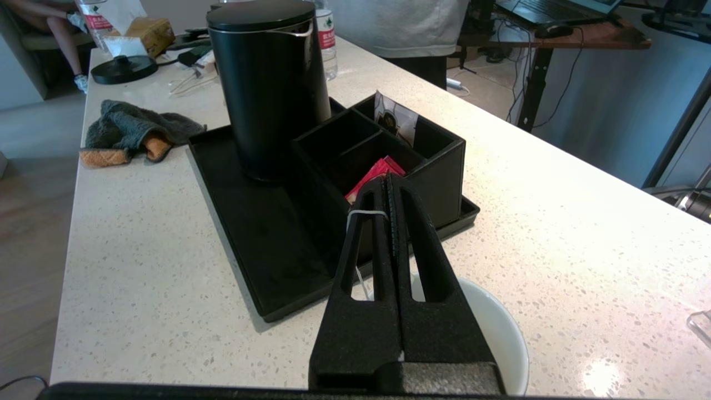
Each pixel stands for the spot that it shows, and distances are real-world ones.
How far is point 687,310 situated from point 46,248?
217.9 centimetres

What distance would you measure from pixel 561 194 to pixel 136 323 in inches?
17.87

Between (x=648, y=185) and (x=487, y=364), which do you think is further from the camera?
(x=648, y=185)

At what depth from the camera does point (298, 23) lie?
360mm

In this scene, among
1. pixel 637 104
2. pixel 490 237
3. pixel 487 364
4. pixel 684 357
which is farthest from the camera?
pixel 637 104

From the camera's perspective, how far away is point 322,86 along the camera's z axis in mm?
427

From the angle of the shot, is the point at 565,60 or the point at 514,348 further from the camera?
the point at 565,60

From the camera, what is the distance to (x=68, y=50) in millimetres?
3060

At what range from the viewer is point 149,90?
0.741m

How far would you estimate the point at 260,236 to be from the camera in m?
0.383

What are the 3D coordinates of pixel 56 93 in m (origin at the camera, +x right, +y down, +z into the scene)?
(-2.765, -0.990, 3.259)

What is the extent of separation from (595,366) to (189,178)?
489 mm

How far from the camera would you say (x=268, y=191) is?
44.4 cm

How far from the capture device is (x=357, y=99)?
2.119 feet

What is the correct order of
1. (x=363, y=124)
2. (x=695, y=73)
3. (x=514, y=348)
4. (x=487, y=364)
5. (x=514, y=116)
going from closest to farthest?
(x=487, y=364) → (x=514, y=348) → (x=363, y=124) → (x=695, y=73) → (x=514, y=116)

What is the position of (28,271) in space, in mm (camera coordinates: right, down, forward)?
(-1429, 306, 1542)

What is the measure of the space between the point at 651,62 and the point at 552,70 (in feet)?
1.158

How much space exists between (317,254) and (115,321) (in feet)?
0.616

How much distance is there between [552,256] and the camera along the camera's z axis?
34.1cm

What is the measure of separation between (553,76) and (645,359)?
4.893ft

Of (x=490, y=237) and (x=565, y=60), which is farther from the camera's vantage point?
(x=565, y=60)

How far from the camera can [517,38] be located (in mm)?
1007

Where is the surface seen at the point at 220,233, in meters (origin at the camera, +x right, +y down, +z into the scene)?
(-0.153, 0.036, 0.399)
